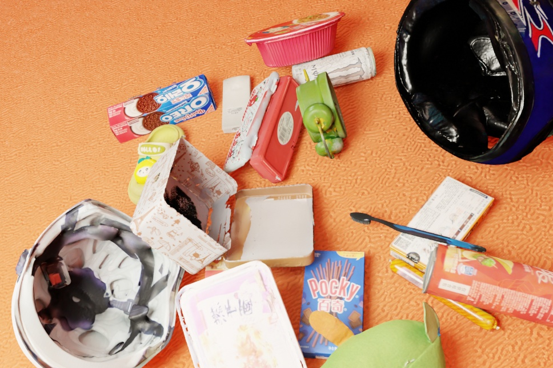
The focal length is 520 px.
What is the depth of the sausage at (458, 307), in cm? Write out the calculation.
Edge pixels: (390, 260), (499, 328)
Real size ≈ 17.4 cm
Size in the image = sqrt((499 - 390)^2 + (328 - 260)^2) = 128 px
Distance from the camera = focal length * real size / size in the image = 520 * 17.4 / 128 = 70.7 cm
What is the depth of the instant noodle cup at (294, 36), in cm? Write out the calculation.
Edge pixels: (245, 40), (344, 15)
Real size ≈ 19.4 cm
Size in the image = sqrt((344 - 245)^2 + (40 - 15)^2) = 102 px
Distance from the camera = focal length * real size / size in the image = 520 * 19.4 / 102 = 98.9 cm
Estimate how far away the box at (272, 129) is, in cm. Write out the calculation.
Edge pixels: (295, 81), (262, 177)
Real size ≈ 18.1 cm
Size in the image = sqrt((295 - 262)^2 + (177 - 81)^2) = 102 px
Distance from the camera = focal length * real size / size in the image = 520 * 18.1 / 102 = 92.3 cm
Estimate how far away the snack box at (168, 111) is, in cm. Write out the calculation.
Edge pixels: (110, 127), (211, 92)
Real size ≈ 21.0 cm
Size in the image = sqrt((211 - 110)^2 + (127 - 92)^2) = 107 px
Distance from the camera = focal length * real size / size in the image = 520 * 21.0 / 107 = 102.1 cm
